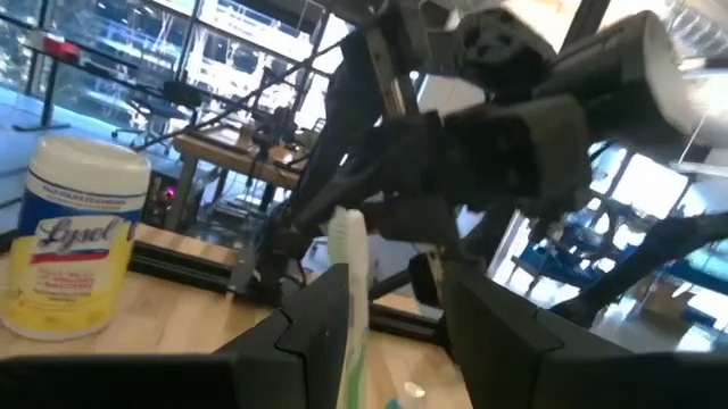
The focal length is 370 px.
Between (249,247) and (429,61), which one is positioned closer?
(429,61)

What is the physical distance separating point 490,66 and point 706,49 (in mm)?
3748

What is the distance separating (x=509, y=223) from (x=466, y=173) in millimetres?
517

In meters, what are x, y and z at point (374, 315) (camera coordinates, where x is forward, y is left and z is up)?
(0.706, -0.016, -0.206)

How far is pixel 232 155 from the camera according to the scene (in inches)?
73.31

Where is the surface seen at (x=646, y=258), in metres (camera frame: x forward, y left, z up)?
(0.645, -0.497, -0.089)

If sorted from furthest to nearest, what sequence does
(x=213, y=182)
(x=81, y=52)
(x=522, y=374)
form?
(x=81, y=52) → (x=213, y=182) → (x=522, y=374)

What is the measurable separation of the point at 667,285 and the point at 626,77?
598.1 centimetres

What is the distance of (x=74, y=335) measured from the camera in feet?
1.354

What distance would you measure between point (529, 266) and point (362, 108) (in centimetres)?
458.2

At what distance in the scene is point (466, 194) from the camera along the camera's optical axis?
21.1cm

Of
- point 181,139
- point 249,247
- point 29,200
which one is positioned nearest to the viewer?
point 29,200

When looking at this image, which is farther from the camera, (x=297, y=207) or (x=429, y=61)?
(x=297, y=207)

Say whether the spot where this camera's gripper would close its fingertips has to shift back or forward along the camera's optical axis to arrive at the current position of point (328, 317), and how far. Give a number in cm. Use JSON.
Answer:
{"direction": "back", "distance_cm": 3.5}

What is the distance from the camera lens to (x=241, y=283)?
628mm

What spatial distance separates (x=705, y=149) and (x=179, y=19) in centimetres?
660.2

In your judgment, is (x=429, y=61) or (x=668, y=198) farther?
(x=668, y=198)

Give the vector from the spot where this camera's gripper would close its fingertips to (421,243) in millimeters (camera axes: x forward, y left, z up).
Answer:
(104, -22, -2)

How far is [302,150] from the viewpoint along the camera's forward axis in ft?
7.408

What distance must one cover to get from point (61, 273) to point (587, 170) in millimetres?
483

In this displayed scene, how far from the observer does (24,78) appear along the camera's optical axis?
11.901 feet

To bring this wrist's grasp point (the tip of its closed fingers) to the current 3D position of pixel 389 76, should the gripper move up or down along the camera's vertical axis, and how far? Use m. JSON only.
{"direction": "up", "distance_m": 0.093}

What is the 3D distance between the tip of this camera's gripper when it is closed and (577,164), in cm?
12.3

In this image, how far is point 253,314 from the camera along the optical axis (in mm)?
598

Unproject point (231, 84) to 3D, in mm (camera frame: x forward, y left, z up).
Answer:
(3973, 1461, 1339)

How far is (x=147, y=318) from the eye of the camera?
0.495 metres

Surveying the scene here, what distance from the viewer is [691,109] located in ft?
0.698
